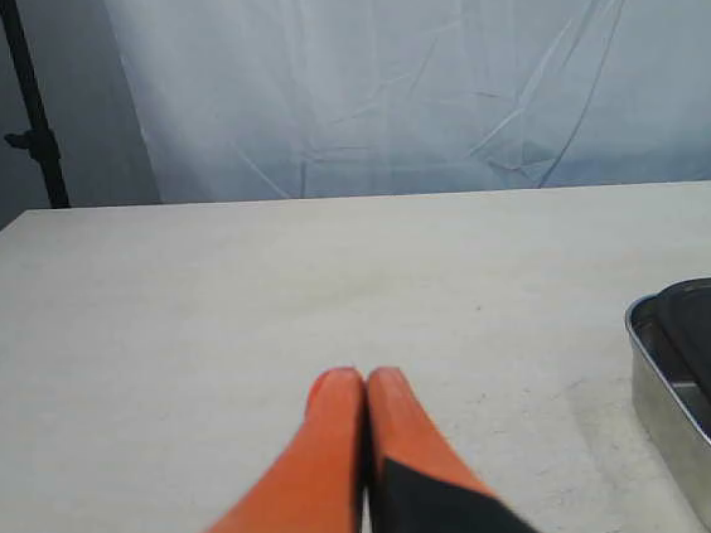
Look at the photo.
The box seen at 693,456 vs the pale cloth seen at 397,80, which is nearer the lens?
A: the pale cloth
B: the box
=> B: the box
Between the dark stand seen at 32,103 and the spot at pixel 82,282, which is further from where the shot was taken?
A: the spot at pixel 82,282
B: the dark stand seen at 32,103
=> B: the dark stand seen at 32,103
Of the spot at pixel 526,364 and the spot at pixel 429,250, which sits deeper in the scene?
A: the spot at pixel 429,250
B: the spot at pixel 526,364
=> A: the spot at pixel 429,250
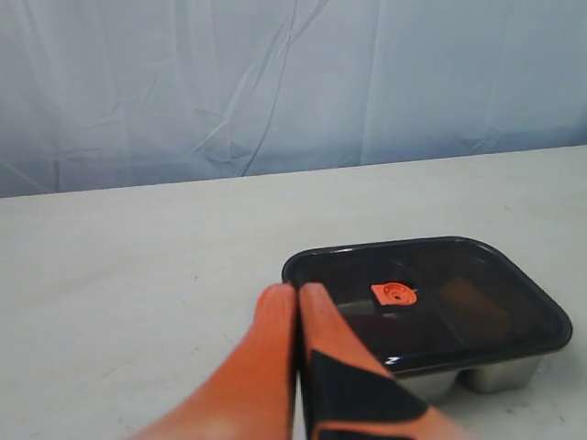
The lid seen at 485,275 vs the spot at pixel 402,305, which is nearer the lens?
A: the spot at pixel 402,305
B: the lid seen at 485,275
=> A: the spot at pixel 402,305
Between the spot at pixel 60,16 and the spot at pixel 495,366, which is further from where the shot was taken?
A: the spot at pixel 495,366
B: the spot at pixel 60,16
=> B: the spot at pixel 60,16
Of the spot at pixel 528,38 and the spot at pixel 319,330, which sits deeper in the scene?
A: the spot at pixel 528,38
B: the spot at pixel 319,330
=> A: the spot at pixel 528,38
